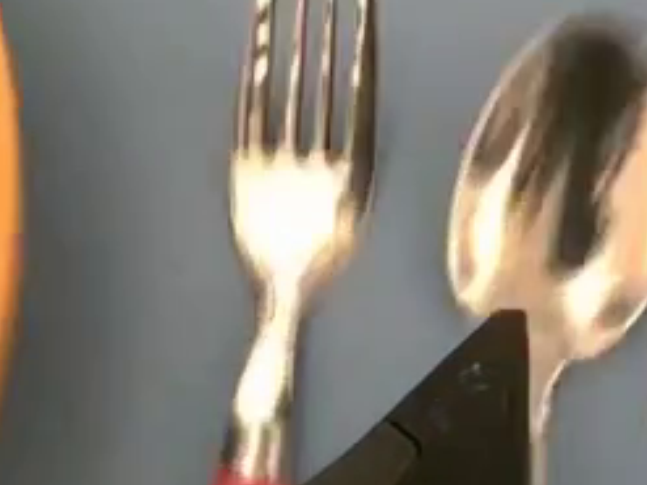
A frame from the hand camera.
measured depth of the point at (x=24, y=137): 17.6cm.
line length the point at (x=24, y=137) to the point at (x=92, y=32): 2.5cm.
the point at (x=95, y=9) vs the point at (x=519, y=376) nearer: The point at (x=519, y=376).
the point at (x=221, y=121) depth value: 17.4cm.
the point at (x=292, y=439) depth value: 15.8cm.
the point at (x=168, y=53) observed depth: 17.8cm.
